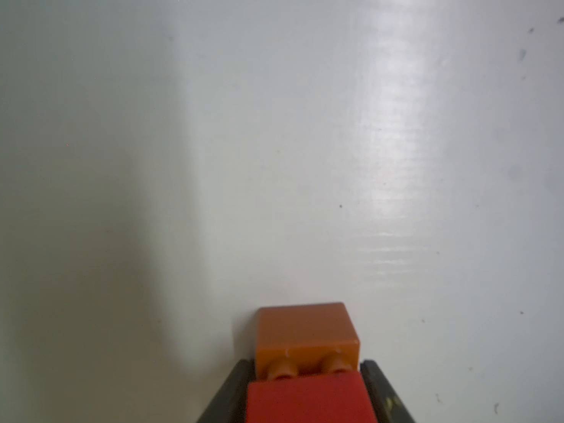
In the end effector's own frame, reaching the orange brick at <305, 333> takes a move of 0.1 centimeters left, 2.4 centimeters up and 0.5 centimeters back.
